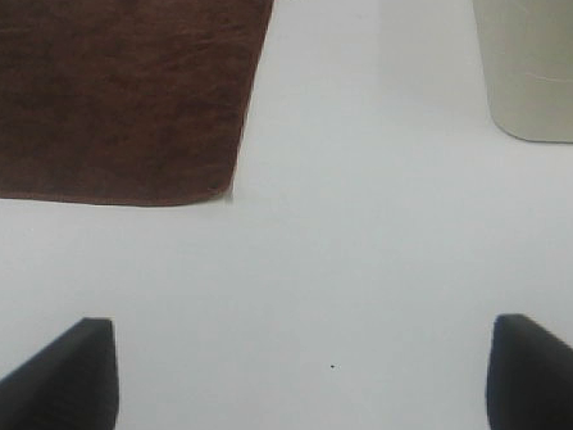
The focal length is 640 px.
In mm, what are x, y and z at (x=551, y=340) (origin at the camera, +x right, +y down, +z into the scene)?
(43, 20, 105)

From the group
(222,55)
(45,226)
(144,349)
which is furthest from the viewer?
(222,55)

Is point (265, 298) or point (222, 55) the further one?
point (222, 55)

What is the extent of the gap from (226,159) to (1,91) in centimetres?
20.0

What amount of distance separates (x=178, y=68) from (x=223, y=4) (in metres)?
0.095

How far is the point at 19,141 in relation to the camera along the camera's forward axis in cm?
48.8

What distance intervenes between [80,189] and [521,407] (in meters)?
0.400

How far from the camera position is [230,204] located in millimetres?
446

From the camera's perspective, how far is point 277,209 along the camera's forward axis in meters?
0.441

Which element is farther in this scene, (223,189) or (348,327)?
(223,189)

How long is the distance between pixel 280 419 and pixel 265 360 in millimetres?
35

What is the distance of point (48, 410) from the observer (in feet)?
0.300

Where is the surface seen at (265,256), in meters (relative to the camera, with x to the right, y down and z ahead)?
(-0.013, 0.027, 0.418)

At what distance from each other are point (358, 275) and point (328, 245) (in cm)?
2.9

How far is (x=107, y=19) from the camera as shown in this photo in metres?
0.576

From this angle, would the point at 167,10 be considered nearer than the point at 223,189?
No

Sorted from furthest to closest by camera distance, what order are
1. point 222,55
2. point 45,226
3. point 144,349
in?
point 222,55, point 45,226, point 144,349

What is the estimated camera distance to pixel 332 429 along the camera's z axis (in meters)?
0.348

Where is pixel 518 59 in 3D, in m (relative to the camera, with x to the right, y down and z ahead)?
(0.154, -0.103, 0.422)

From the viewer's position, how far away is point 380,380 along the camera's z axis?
0.364 m

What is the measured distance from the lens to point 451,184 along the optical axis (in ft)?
1.471

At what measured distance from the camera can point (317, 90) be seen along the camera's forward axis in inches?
20.17

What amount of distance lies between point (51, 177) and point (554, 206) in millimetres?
352
